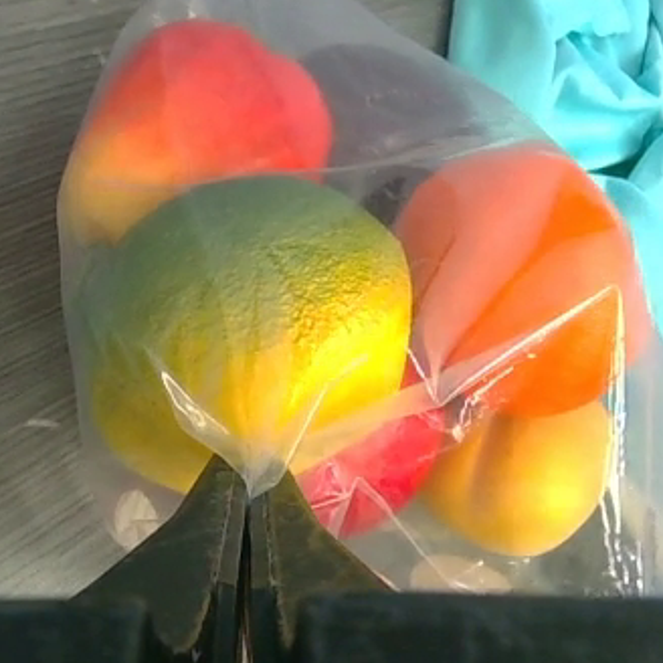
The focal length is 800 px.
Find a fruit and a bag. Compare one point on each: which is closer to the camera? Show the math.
Fruit: pixel (203, 104), depth ≈ 18.7 cm
Bag: pixel (342, 275), depth ≈ 14.6 cm
Depths: 14.6 < 18.7
Answer: bag
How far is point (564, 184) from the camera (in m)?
0.191
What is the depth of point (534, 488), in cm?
17.6
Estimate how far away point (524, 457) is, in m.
0.175
